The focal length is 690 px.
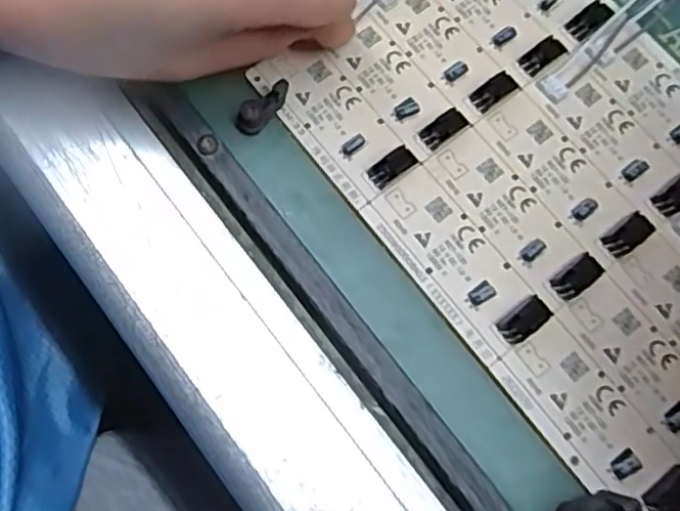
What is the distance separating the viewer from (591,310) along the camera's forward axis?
254mm

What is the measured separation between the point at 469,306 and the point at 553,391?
0.036 m

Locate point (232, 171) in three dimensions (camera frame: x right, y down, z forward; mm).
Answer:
(-37, -29, 230)

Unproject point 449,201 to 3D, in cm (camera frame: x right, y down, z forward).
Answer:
(3.6, -2.0, 25.3)

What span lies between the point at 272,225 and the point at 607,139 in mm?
126

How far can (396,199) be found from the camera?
0.249m

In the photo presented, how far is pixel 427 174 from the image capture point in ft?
0.828

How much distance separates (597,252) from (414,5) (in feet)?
0.357

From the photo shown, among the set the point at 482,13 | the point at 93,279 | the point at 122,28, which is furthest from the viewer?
the point at 482,13

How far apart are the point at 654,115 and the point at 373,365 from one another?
14.0 cm

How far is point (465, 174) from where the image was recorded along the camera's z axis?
0.255 meters

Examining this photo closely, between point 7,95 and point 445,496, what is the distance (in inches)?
7.62

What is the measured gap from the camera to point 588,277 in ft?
0.820

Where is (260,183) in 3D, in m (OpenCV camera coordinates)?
(-0.028, -0.025, 0.234)

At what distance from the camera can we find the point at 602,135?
0.268m

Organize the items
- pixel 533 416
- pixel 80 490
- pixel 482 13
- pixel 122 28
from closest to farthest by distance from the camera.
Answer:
1. pixel 122 28
2. pixel 533 416
3. pixel 482 13
4. pixel 80 490

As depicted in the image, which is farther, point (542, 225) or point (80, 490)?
point (80, 490)

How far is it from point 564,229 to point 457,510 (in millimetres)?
99

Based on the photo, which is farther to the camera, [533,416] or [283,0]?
[533,416]

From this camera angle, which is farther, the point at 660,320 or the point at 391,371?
the point at 660,320

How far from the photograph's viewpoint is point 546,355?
0.248 m

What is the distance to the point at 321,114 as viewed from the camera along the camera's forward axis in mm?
250

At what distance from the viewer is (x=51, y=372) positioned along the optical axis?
0.471 metres
